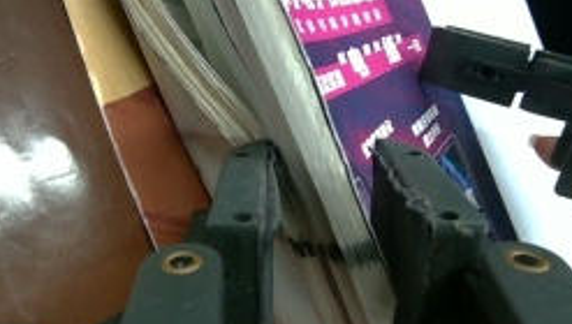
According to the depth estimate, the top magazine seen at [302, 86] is 3.8 inches from the camera.
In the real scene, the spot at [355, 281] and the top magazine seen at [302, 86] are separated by 1.5 inches, point to point.
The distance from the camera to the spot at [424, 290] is 3.1 inches.
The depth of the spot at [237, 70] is 3.9 inches.
